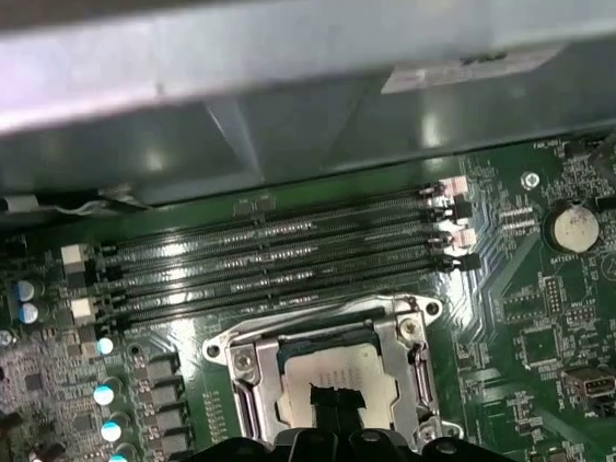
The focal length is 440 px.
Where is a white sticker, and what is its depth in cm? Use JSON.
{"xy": [499, 65], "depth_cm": 7.5}
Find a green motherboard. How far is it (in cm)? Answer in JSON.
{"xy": [543, 347], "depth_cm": 19.2}
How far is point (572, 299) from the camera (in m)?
0.192
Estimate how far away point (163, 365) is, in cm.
17.6
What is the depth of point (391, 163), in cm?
18.2
